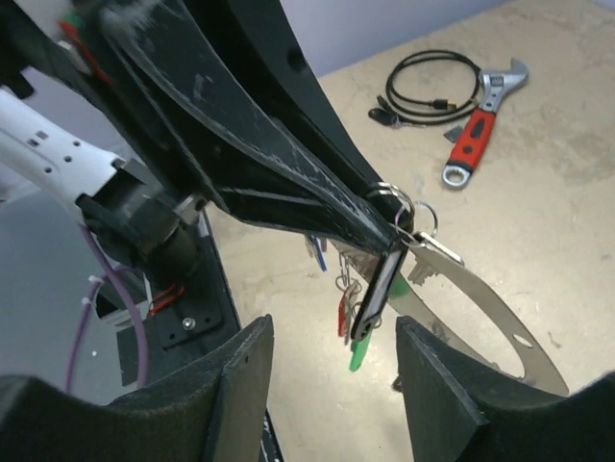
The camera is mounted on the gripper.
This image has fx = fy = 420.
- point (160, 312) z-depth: 18.6 inches
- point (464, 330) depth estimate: 15.4 inches
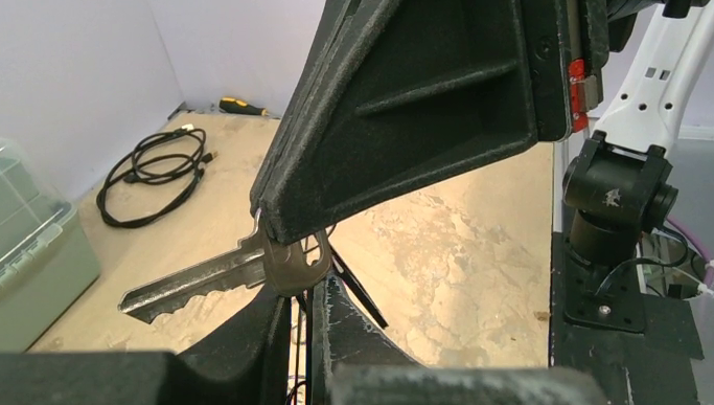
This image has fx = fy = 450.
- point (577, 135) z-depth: 27.5 inches
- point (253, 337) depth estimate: 3.3 inches
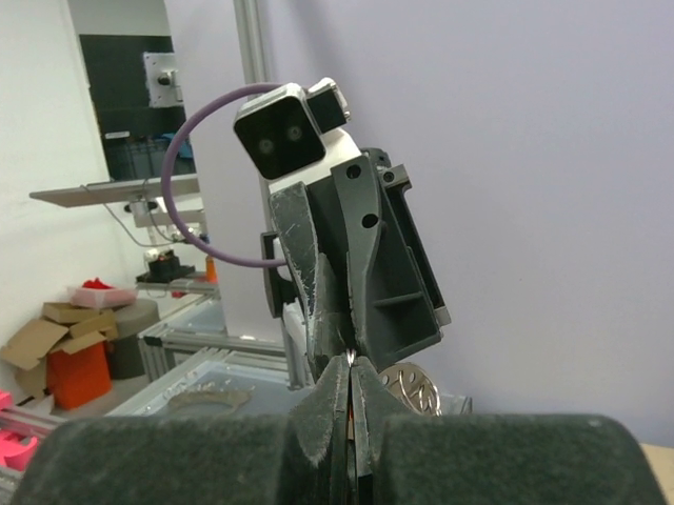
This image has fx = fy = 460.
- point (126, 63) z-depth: 41.6 inches
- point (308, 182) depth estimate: 10.2 inches
